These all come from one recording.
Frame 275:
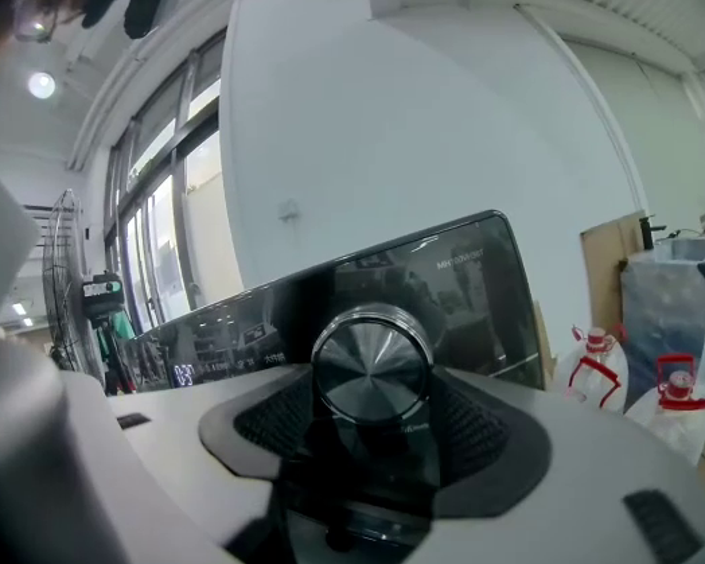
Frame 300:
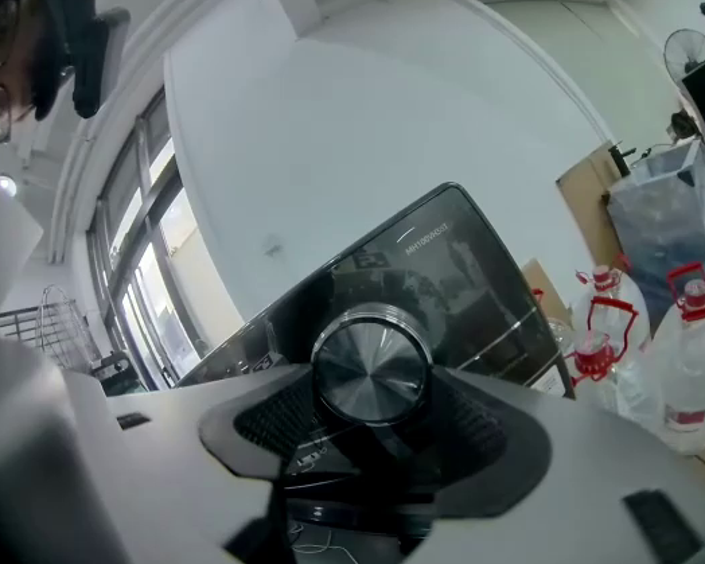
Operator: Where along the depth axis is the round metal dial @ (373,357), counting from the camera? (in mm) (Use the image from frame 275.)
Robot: 93
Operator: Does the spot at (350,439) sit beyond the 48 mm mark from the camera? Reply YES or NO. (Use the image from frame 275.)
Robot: YES.
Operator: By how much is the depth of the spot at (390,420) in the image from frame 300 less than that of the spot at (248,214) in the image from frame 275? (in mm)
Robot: 931
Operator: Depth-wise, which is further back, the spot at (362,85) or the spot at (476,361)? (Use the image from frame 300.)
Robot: spot at (362,85)
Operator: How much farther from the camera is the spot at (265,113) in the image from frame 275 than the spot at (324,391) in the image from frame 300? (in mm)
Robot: 840
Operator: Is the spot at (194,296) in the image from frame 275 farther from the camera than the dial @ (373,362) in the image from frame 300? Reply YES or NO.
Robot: YES.
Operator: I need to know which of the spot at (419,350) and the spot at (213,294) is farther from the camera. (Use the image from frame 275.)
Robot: spot at (213,294)
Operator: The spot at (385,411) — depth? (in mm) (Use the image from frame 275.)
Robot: 90
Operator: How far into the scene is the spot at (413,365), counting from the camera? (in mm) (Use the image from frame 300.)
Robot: 90
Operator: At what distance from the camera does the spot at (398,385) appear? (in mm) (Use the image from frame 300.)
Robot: 90
